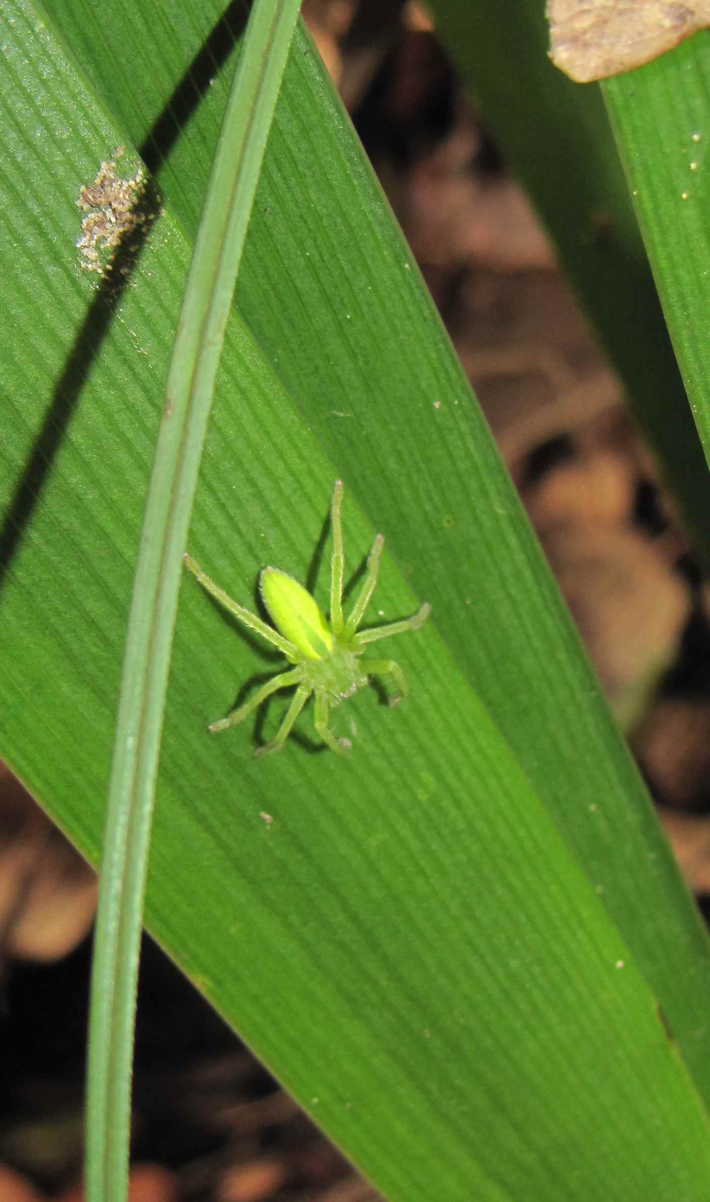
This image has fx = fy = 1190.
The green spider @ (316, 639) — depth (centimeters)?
Roughly 8.6 cm.
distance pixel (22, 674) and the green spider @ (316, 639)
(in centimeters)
Roughly 2.1 cm.
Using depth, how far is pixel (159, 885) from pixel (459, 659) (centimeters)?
Roughly 2.7 cm.
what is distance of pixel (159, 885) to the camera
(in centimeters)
Roughly 8.1 cm.
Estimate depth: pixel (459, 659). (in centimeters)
Roughly 8.7 cm.
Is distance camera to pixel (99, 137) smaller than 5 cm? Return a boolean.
False
